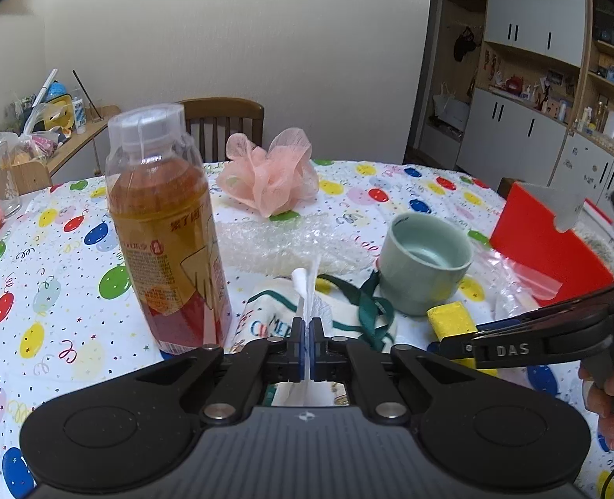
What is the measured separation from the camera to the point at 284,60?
951 millimetres

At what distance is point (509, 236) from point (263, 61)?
3.334 feet

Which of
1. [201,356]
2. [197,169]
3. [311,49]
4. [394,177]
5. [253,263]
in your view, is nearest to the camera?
[201,356]

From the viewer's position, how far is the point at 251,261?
1.013ft

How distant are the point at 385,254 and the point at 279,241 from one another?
12.8 cm

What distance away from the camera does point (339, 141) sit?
1.229 meters

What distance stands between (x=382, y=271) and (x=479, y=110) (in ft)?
8.274

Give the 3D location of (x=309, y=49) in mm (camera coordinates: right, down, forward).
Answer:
(10, -775, 942)

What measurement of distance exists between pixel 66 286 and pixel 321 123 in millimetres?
1122

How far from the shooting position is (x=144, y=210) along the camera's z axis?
132mm

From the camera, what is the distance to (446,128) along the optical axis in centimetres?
250.5

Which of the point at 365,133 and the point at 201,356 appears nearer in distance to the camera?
the point at 201,356

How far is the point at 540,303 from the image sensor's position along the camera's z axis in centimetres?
28.8

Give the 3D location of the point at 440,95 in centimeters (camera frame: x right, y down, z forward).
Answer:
(138.2, -160.7, 251.2)

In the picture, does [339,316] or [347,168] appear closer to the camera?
[339,316]

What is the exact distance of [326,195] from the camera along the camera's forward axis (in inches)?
17.60

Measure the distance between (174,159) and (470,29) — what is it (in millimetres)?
3392

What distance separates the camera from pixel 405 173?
0.555 m

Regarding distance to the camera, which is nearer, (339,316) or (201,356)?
(201,356)

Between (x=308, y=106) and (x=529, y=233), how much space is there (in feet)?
3.314

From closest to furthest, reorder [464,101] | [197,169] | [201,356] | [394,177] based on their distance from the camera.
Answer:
1. [201,356]
2. [197,169]
3. [394,177]
4. [464,101]

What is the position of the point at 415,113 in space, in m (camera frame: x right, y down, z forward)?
(1.161, -1.471, 2.753)

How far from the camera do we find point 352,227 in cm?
38.6
